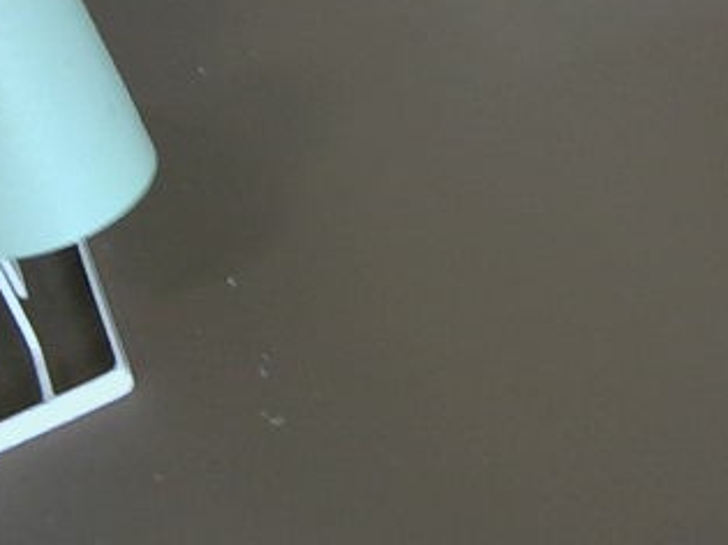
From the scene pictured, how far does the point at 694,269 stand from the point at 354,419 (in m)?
0.134

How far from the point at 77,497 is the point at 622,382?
18.7cm

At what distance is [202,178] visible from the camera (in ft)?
1.438

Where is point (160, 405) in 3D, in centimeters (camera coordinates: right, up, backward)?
(-7.0, -4.6, -38.6)

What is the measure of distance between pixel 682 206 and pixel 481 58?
0.114m

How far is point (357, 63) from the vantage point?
0.470 metres

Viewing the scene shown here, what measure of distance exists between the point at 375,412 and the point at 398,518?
38 mm

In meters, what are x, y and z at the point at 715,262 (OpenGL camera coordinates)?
(0.128, 0.003, -0.384)

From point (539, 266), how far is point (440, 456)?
82 millimetres

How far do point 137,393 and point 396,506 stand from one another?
0.338 ft

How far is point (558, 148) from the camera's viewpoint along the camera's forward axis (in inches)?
16.65

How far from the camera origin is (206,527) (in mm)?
360

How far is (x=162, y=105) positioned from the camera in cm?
46.9

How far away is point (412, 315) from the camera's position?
1.280ft

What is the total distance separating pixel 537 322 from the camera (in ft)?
1.248

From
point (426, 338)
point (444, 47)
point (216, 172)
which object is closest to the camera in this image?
point (426, 338)

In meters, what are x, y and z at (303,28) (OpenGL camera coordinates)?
(-0.028, 0.112, -0.487)

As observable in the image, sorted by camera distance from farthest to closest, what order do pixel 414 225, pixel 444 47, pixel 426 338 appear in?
1. pixel 444 47
2. pixel 414 225
3. pixel 426 338

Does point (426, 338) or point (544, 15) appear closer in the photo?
point (426, 338)

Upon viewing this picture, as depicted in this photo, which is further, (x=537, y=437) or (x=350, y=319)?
(x=350, y=319)

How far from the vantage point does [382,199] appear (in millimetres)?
422

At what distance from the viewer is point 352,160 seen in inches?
17.14

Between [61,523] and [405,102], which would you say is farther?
[405,102]
